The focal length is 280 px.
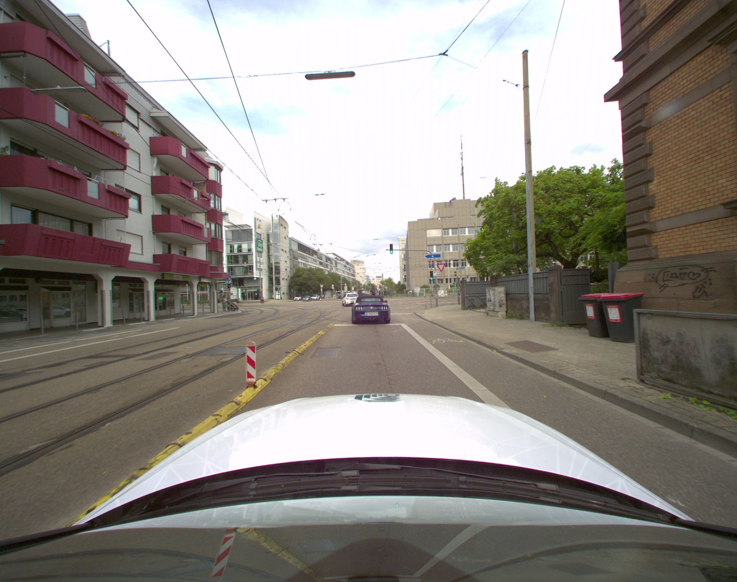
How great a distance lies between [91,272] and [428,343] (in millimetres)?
18612

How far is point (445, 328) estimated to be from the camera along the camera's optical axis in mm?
11373

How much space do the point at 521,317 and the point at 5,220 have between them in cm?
2169

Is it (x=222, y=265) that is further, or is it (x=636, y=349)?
(x=222, y=265)

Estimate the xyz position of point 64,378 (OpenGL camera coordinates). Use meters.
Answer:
(-6.21, -1.77, -5.54)

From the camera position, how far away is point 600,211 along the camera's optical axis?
10.6 meters

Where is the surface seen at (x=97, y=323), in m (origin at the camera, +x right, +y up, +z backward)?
(-19.00, -2.35, -19.00)

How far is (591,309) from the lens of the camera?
6.99 m

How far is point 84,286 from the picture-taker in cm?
1865

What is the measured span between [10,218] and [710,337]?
69.7ft

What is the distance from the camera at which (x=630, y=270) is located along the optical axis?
261 inches

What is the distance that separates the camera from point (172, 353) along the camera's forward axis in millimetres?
7680

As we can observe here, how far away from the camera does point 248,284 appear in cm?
7951

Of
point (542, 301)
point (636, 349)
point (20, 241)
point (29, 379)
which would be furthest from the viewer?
point (20, 241)

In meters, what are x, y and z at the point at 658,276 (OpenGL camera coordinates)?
(6.18, 0.28, -5.99)

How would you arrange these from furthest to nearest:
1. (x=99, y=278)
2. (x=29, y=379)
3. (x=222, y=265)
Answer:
(x=222, y=265), (x=99, y=278), (x=29, y=379)

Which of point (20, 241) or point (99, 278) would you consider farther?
point (99, 278)

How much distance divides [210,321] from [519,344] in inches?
719

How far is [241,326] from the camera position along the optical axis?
45.8 ft

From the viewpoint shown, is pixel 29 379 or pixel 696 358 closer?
pixel 696 358

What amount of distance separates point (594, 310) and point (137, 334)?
17401mm

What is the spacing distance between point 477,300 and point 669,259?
478 inches

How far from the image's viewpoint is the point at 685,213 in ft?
18.4
